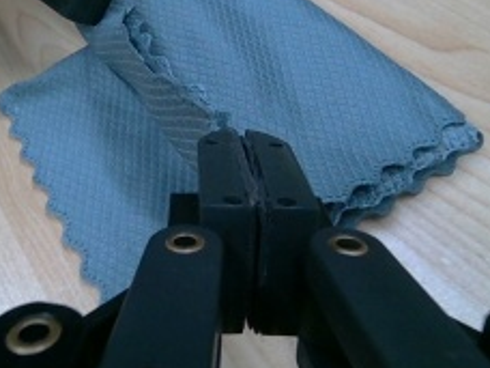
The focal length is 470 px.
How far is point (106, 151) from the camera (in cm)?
16.6
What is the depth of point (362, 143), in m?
0.14
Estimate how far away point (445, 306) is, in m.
0.12
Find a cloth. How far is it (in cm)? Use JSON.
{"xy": [213, 52], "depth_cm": 17.1}
